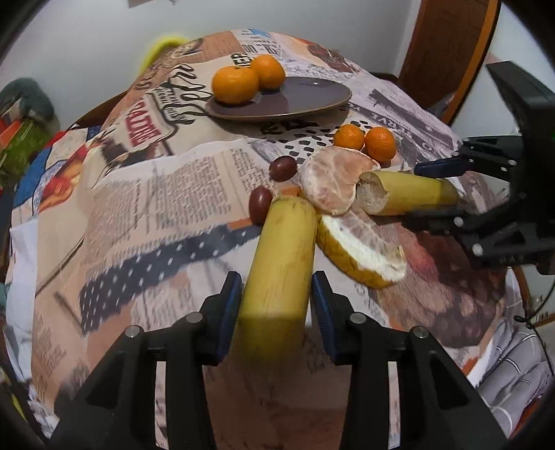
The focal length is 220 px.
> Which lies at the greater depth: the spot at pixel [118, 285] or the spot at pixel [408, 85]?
the spot at pixel [408, 85]
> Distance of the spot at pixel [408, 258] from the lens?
about 0.140 meters
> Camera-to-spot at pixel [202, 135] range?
about 0.207 meters
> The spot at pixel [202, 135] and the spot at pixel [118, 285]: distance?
about 0.168 meters
